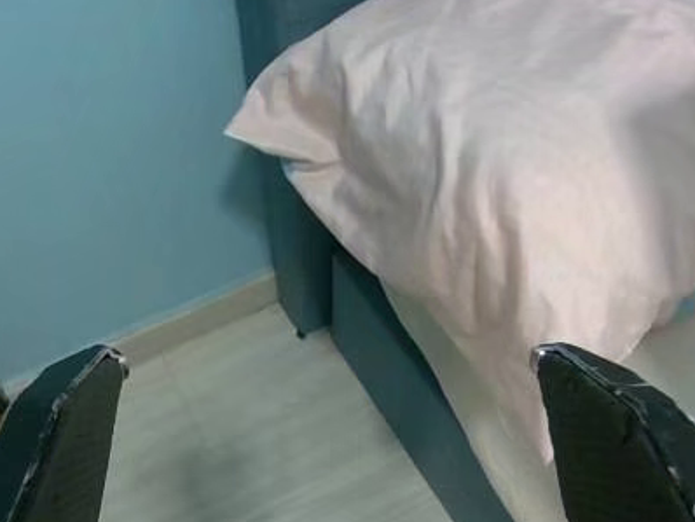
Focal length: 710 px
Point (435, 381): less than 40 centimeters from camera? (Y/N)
N
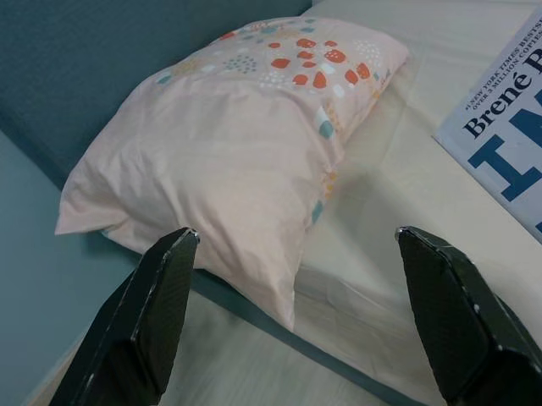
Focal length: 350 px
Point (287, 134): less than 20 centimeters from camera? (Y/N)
N
